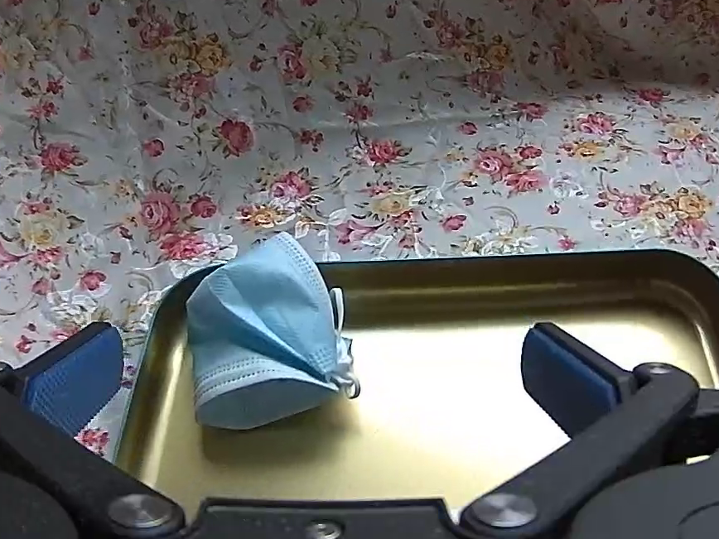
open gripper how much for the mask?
75 mm
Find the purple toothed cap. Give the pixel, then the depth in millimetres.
I'd need a view that shows the purple toothed cap, and this one doesn't.
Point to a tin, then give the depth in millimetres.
(691, 298), 293 mm
